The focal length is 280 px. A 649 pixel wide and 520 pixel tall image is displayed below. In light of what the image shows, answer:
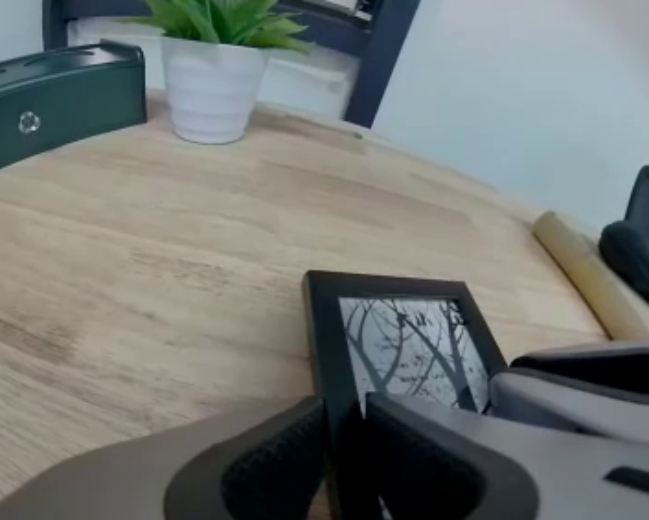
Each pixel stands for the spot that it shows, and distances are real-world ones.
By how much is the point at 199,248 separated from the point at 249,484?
12.9 centimetres

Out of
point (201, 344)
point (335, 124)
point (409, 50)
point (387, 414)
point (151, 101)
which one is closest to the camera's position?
point (387, 414)

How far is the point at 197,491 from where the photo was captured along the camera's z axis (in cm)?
4.9

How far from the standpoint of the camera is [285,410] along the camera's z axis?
96 millimetres

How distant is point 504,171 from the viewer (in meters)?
0.767

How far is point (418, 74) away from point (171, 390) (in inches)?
30.97

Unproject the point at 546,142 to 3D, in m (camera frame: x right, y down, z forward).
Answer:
(0.696, -0.383, 0.688)

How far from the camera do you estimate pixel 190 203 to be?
186 mm

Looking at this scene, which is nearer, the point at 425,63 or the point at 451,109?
the point at 425,63

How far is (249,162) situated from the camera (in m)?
0.247

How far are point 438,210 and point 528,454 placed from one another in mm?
261

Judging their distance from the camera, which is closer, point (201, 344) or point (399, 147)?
point (201, 344)

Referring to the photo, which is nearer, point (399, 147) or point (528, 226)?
point (528, 226)

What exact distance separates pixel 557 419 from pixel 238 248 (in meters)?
0.177

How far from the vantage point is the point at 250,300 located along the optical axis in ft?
0.469

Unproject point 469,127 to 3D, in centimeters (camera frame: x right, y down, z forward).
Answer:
(40.7, -38.3, 68.8)

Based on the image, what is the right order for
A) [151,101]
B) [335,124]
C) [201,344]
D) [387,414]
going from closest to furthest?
[387,414]
[201,344]
[151,101]
[335,124]

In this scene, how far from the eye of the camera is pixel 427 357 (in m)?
0.131

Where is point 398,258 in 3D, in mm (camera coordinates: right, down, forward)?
(55, -2, 202)

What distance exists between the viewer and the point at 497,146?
715 millimetres

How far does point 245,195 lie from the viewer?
8.22 inches

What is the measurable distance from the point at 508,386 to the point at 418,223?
175mm

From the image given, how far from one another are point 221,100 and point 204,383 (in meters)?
0.232
